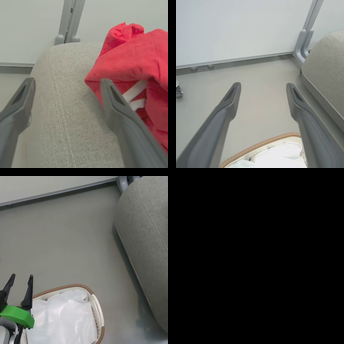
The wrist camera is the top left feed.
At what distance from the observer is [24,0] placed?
0.581 meters

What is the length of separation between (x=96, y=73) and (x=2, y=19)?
0.557 meters

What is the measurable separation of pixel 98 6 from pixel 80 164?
63.3cm

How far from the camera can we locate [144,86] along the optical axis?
0.637 feet

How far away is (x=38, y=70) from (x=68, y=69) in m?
0.090

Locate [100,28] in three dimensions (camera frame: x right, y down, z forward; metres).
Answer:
(0.070, -0.249, 0.745)

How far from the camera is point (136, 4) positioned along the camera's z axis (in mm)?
715

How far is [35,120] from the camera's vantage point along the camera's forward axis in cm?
30.7

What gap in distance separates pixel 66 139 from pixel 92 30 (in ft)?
1.981

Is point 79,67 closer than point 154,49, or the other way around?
point 154,49

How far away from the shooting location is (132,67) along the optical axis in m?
0.181

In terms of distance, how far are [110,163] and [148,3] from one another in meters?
0.723

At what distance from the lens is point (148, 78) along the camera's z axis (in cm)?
17.2

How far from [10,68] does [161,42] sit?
0.808 meters

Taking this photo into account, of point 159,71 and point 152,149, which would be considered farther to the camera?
point 159,71

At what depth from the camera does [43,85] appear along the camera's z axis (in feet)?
1.096

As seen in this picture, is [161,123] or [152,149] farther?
[161,123]

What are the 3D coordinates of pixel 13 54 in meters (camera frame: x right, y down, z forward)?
(-0.317, -0.137, 0.712)

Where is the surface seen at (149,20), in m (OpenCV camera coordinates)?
(0.296, -0.291, 0.784)

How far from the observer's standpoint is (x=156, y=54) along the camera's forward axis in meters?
0.182

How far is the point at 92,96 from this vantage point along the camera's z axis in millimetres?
281

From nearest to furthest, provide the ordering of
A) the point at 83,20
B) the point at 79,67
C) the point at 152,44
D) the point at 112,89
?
the point at 112,89, the point at 152,44, the point at 79,67, the point at 83,20

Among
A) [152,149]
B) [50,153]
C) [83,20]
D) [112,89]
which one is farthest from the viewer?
[83,20]
